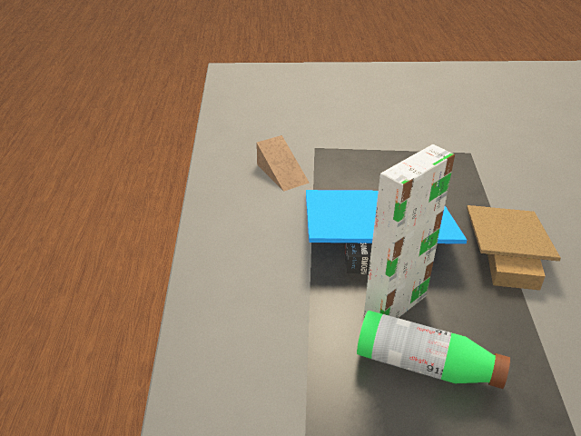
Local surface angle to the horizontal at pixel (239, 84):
0 degrees
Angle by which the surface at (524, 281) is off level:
90 degrees
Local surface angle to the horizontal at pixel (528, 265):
0 degrees
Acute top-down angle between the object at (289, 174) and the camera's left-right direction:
59 degrees
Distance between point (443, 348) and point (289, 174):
0.38 m
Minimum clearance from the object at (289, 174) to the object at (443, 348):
0.28 m
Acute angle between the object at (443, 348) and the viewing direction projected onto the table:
69 degrees
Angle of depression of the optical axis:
37 degrees
